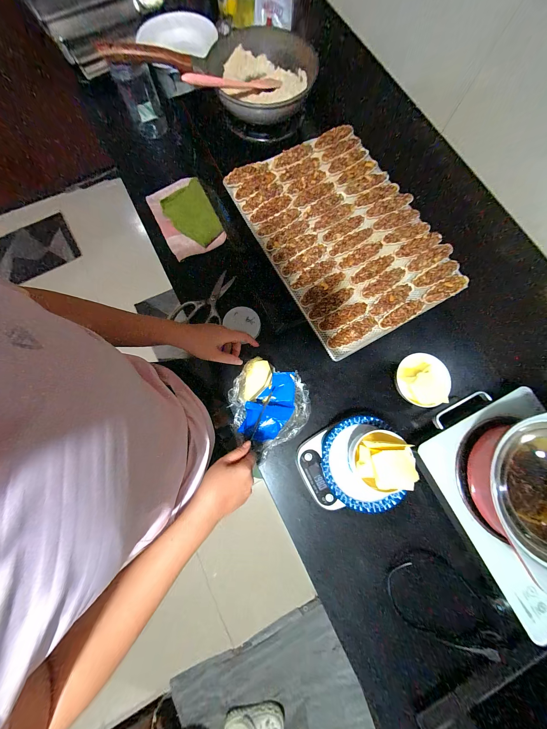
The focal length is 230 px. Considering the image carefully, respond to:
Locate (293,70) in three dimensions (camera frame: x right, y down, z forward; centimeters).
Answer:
(5.0, -72.8, 57.5)

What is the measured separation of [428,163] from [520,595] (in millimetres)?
827

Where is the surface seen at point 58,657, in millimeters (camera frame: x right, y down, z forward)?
(-218, 297, 236)

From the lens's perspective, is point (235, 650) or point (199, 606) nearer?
point (235, 650)

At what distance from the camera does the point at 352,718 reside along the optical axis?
101.9 cm

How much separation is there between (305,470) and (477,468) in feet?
1.100

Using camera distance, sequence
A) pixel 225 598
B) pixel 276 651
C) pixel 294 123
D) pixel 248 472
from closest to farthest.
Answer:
1. pixel 248 472
2. pixel 294 123
3. pixel 276 651
4. pixel 225 598

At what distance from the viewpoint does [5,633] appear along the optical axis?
0.446 feet

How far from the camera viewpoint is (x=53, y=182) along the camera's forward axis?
1.666 m

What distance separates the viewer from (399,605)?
45.3 centimetres

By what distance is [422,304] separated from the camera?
0.449 meters

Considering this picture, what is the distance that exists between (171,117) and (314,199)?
62.4 centimetres

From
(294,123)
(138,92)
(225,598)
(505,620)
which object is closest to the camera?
(505,620)

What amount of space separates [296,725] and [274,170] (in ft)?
6.967

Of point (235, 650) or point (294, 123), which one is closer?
point (294, 123)

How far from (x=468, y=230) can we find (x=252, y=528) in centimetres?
182.6

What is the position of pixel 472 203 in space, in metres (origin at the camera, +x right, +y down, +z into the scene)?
(0.371, -0.301, 0.433)

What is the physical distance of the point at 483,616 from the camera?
1.378ft

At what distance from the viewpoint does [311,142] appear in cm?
51.2

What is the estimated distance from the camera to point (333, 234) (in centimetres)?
46.5

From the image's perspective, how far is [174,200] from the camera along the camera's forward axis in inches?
25.06

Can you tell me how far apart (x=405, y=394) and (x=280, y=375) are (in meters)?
0.277
